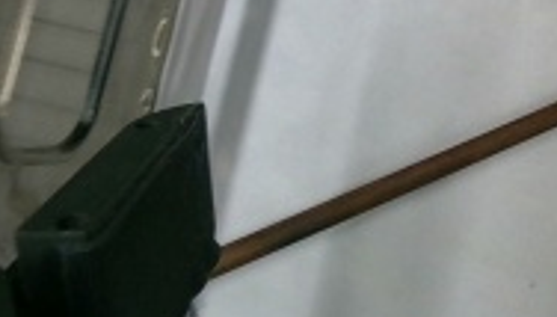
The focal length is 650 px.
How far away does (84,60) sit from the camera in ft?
0.436

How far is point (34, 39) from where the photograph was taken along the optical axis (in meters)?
0.116

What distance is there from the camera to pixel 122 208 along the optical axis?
0.239 feet

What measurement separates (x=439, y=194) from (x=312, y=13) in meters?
0.055

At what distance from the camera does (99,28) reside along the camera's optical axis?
13.4 centimetres

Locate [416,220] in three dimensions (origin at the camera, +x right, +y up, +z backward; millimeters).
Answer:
(34, -15, -155)

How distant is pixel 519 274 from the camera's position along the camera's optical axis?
14.9cm

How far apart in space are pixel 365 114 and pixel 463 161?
2.7 cm

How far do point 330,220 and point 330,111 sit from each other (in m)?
0.027

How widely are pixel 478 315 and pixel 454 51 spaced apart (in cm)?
6.4

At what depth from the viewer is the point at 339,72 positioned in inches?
6.28

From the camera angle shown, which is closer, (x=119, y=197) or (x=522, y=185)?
(x=119, y=197)

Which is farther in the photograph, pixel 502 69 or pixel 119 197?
pixel 502 69

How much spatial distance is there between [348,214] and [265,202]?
0.069 feet

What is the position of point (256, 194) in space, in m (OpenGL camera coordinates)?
(-0.005, -0.009, -0.165)

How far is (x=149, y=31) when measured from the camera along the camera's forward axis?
0.506ft

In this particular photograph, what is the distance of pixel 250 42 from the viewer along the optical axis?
0.542 feet

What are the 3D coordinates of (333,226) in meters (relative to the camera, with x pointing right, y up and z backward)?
(0.014, -0.017, -0.161)

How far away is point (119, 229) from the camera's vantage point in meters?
0.071

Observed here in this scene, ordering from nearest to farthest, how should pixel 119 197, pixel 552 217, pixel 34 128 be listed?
pixel 119 197
pixel 34 128
pixel 552 217

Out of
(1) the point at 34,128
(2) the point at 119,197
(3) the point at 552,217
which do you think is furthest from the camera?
(3) the point at 552,217

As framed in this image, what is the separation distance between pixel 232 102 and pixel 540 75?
7.7 cm
